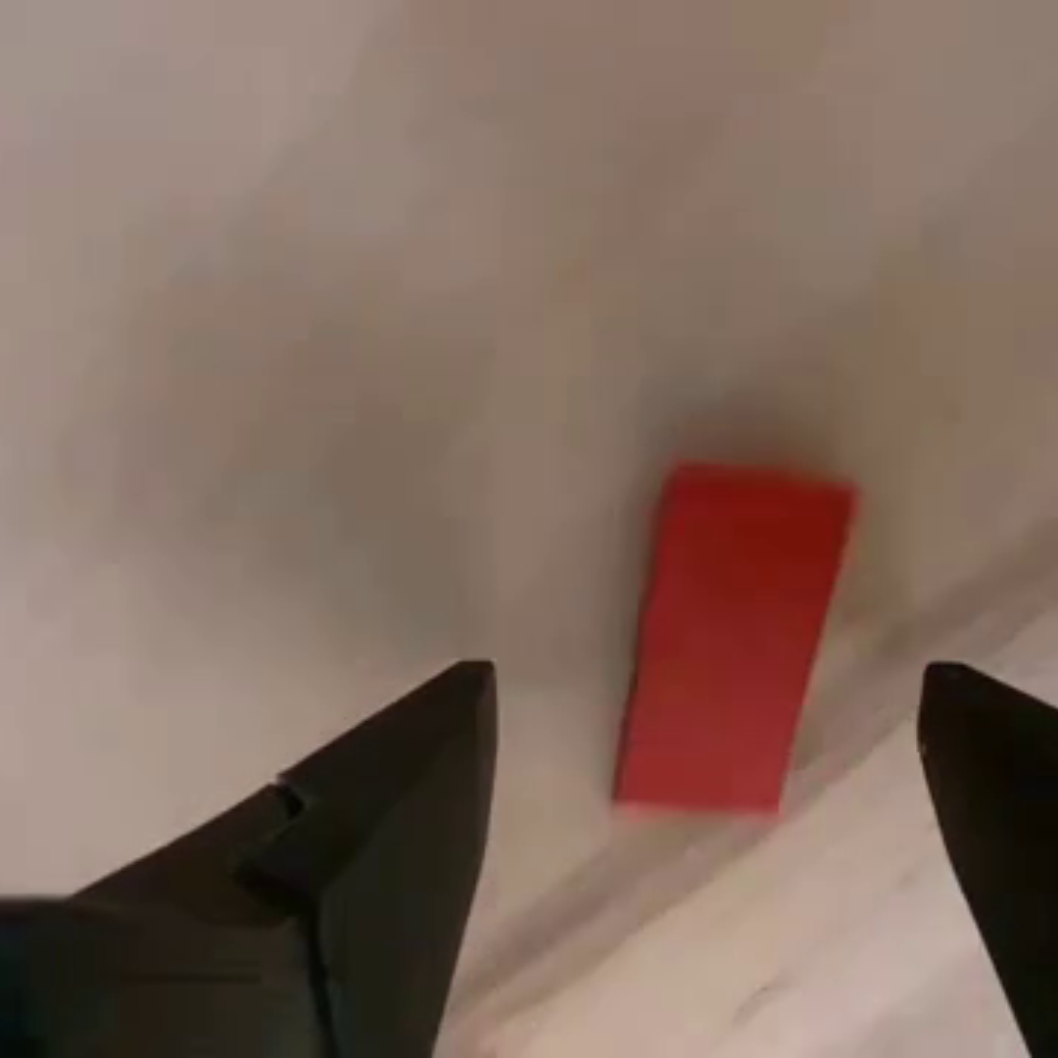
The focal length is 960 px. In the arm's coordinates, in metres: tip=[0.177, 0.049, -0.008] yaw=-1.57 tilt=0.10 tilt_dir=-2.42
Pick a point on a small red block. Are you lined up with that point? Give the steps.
Small red block: pixel (733, 636)
Where the gripper would land: (713, 674)
Offset right in the picture ≈ 0.002 m
Offset up in the picture ≈ 0.005 m
Picture right, in the arm's axes = (cos(yaw), sin(yaw)) = (cos(-1.57), sin(-1.57)) = (0.001, -1.000)
Picture up, in the arm's axes = (-sin(yaw), cos(yaw)) = (1.000, 0.001)
Move = offset right · picture right + offset up · picture up = 0.002 · (0.001, -1.000) + 0.005 · (1.000, 0.001) = (0.005, -0.002) m
Target = tip + move = (0.177, 0.049) + (0.005, -0.002) = (0.182, 0.047) m
Distance to move = √(0.005² + (-0.002)²) = 0.005 m
Lined up (within 0.02 m)? 0.005 < 0.02, so yes
